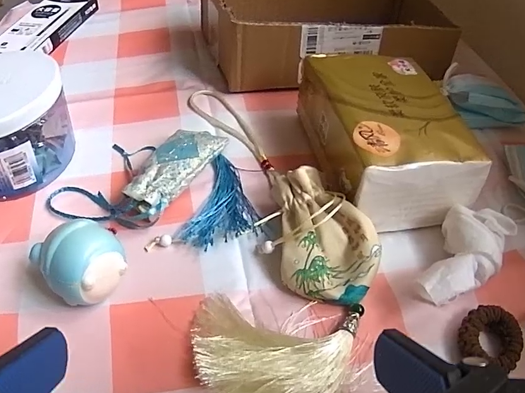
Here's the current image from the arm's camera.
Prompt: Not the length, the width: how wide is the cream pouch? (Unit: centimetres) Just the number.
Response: 5.9

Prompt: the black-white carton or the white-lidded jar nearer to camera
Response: white-lidded jar

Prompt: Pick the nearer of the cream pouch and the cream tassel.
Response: cream tassel

